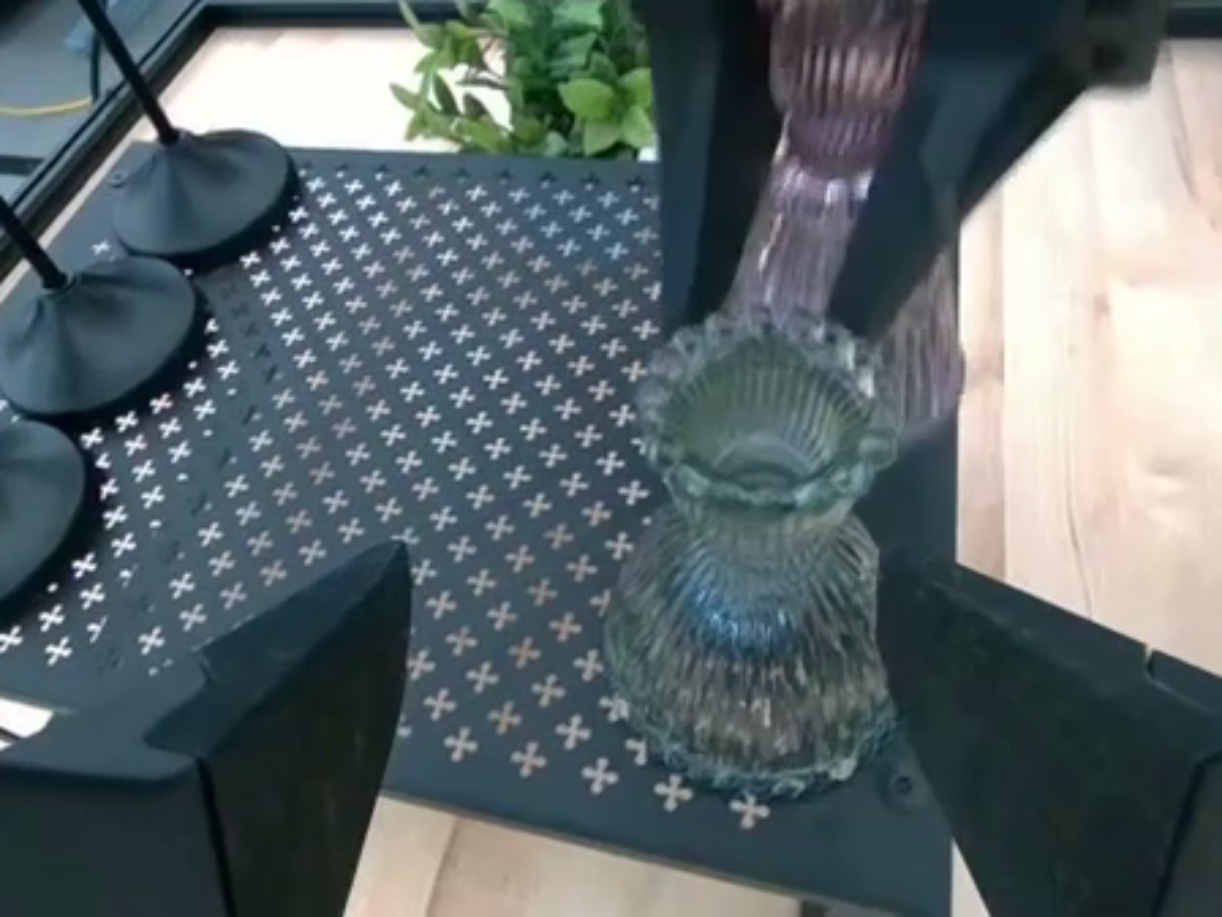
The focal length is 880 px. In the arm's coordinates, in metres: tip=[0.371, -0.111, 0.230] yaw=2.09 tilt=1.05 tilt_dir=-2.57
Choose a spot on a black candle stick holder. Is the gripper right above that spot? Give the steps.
Black candle stick holder: at (107, 333)
Where the gripper would land: (664, 824)
Error right in the image ≈ -0.166 m
Error up in the image ≈ 0.149 m
Image right, in the arm's axes = (cos(yaw), sin(yaw)) = (cos(2.09), sin(2.09)) = (-0.496, 0.868)
Image up, in the arm's axes = (-sin(yaw), cos(yaw)) = (-0.868, -0.496)
Move = error right × image right + error up × image up = -0.166 × (-0.496, 0.868) + 0.149 × (-0.868, -0.496) = (-0.047, -0.218) m
Target = tip + move = (0.371, -0.111) + (-0.047, -0.218) = (0.324, -0.329) m
Length of the move = √((-0.047)² + (-0.218)²) = 0.223 m
Lined up (within 0.02 m)? 0.223 ≥ 0.02, so no
